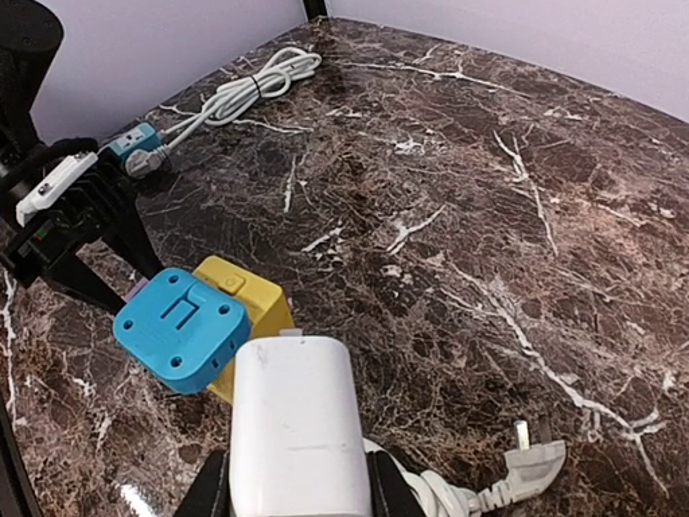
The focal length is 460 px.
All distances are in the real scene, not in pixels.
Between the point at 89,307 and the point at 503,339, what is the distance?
1.169ft

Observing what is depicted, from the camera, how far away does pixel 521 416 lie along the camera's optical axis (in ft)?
0.870

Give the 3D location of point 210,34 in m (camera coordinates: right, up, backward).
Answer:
(-0.221, 0.378, -0.691)

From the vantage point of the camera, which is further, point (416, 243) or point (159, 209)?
point (159, 209)

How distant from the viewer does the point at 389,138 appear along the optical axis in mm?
472

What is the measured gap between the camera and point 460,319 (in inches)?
12.59

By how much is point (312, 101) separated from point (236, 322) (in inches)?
15.79

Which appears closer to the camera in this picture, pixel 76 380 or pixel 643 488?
pixel 643 488

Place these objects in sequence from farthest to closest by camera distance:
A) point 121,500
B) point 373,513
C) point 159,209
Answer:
point 159,209 > point 121,500 > point 373,513

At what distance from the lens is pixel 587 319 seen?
29.9 cm

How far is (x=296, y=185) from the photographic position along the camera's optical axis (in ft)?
1.468

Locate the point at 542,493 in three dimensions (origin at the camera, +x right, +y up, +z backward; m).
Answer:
(0.119, -0.137, -0.231)

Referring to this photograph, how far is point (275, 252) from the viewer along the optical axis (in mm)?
391

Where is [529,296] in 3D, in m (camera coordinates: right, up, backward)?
(0.136, -0.029, -0.321)

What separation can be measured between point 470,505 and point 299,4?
0.851 metres

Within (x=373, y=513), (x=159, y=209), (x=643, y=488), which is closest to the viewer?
(x=373, y=513)

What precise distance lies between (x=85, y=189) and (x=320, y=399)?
159 mm

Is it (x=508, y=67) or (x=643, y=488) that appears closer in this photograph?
(x=643, y=488)

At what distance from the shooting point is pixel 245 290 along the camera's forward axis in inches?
9.85

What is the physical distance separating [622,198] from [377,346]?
259 millimetres

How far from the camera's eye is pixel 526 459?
0.733 feet

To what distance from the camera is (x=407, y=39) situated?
63.1 centimetres

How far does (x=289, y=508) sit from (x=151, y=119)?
0.654 metres
